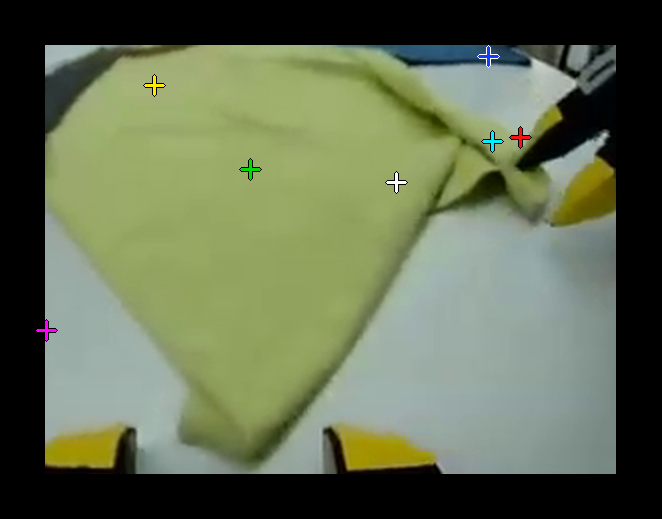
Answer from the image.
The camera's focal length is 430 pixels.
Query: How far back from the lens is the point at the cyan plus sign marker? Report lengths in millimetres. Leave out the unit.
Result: 268
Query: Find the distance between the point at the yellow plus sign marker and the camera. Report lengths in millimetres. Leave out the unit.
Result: 297
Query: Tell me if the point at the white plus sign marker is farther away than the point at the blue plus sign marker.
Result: no
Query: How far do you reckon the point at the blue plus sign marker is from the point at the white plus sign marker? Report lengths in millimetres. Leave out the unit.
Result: 383
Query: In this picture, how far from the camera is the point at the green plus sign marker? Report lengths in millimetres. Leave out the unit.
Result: 228
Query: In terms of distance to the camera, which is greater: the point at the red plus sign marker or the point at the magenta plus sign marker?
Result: point at the red plus sign marker
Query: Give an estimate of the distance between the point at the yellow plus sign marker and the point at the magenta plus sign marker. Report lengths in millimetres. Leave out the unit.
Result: 233
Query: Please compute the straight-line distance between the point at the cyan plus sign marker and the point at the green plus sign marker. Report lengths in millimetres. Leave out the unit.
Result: 164
